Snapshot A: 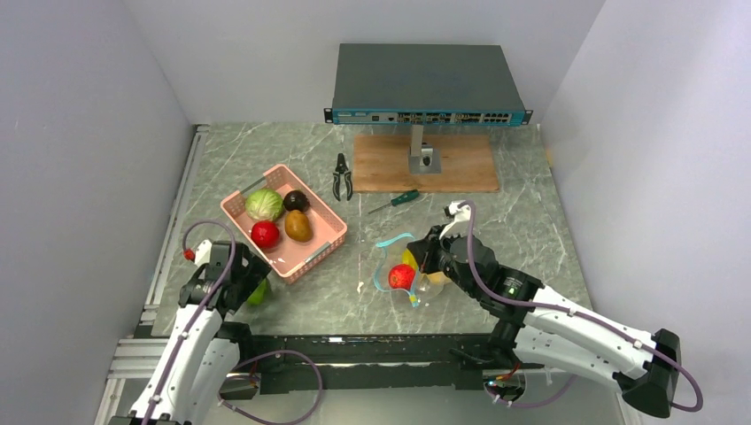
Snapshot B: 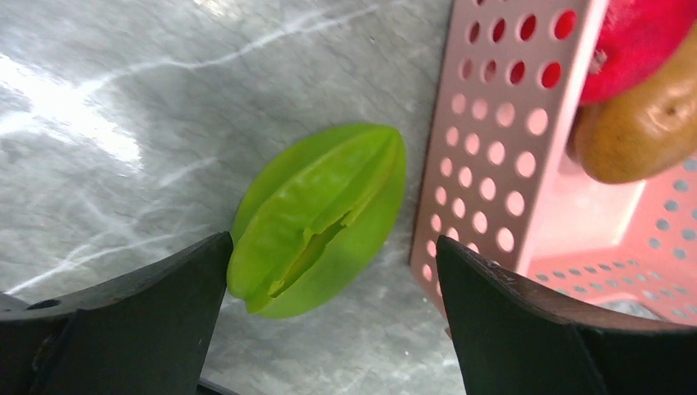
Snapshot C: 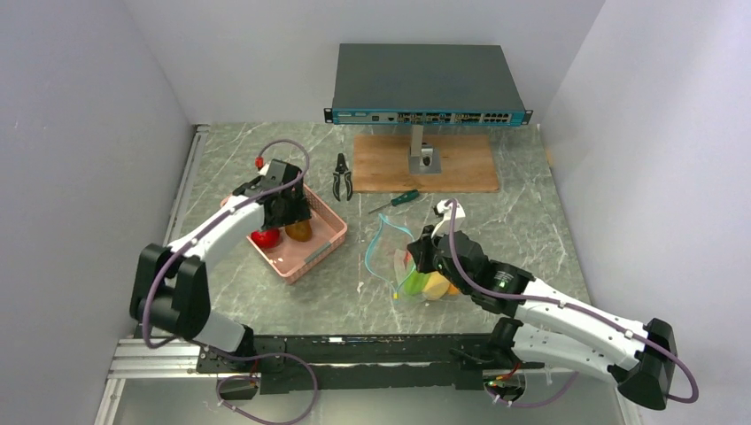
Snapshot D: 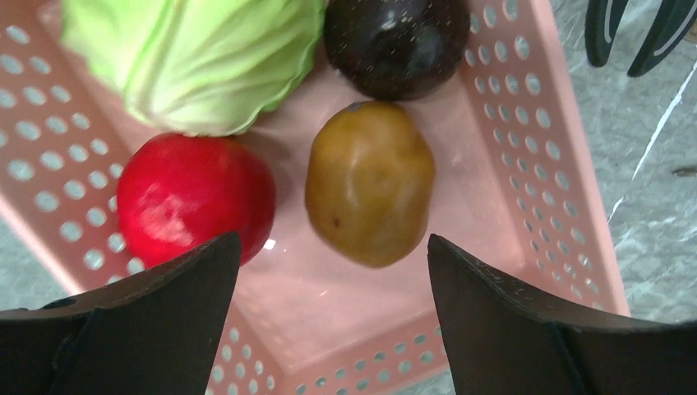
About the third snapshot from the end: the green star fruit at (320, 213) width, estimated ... 0.06 meters
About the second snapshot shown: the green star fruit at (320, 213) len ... 0.09 meters
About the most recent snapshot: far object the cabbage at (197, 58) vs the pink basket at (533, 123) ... the pink basket
